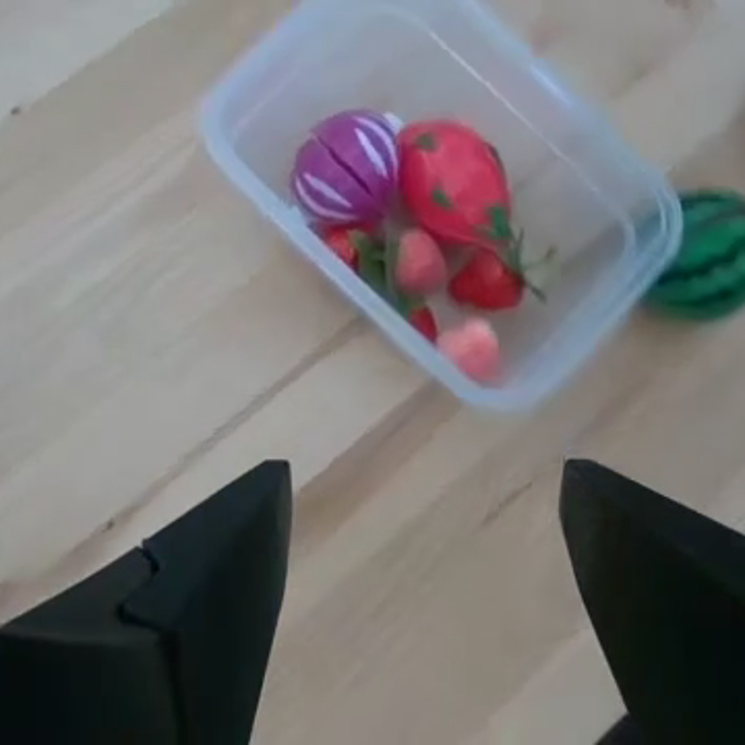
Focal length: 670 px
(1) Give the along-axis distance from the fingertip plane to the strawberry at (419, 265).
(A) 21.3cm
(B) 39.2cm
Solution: (A)
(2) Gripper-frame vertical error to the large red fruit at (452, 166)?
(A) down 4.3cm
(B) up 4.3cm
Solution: (B)
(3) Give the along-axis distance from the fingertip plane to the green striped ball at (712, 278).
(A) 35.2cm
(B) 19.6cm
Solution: (B)
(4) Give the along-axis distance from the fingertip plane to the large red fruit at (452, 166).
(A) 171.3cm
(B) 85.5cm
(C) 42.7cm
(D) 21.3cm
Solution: (D)
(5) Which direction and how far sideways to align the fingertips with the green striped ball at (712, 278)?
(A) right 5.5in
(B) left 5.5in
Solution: (A)
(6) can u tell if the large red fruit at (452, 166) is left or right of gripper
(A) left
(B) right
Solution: (B)
